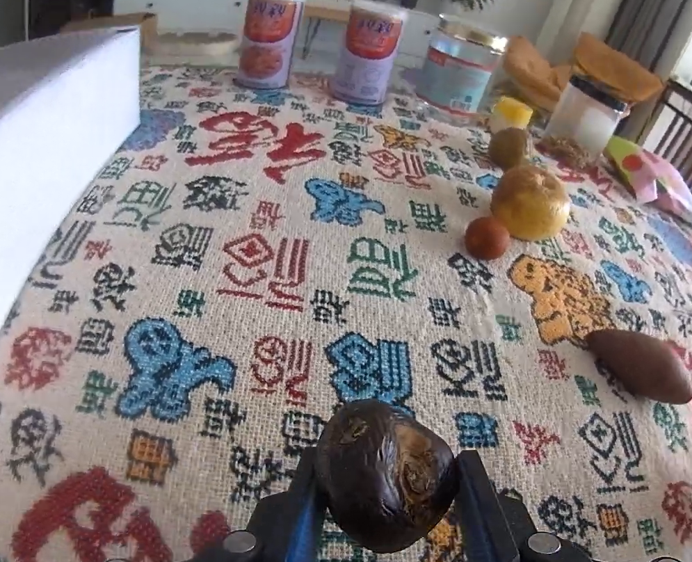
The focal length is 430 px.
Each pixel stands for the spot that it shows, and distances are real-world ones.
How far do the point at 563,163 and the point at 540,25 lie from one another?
8.869 ft

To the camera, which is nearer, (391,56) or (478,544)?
(478,544)

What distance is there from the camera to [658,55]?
1780 mm

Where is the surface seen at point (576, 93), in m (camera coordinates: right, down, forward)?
(0.283, -0.253, 0.457)

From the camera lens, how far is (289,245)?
273 mm

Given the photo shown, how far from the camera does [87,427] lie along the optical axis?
0.532 feet

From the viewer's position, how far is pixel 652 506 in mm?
175

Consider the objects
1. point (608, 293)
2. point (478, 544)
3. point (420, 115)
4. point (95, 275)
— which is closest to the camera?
point (478, 544)

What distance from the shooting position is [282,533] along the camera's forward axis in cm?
7.5

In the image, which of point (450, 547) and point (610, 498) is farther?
point (610, 498)

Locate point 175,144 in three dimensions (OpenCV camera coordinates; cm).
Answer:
(-15.0, -12.4, 34.7)

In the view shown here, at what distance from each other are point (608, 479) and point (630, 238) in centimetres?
32.0

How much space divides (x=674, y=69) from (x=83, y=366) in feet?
9.151

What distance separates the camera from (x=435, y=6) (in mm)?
2356

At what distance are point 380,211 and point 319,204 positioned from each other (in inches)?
1.78

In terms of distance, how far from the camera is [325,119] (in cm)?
42.7

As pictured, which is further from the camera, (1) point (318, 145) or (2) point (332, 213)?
(1) point (318, 145)

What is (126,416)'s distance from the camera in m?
0.171

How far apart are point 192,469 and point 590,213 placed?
0.447 m

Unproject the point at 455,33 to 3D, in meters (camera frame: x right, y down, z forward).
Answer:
(0.115, -0.291, 0.427)

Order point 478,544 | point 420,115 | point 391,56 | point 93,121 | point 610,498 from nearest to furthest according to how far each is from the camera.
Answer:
point 478,544
point 610,498
point 93,121
point 391,56
point 420,115

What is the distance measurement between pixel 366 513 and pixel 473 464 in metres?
0.032

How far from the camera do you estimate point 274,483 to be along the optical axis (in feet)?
0.535
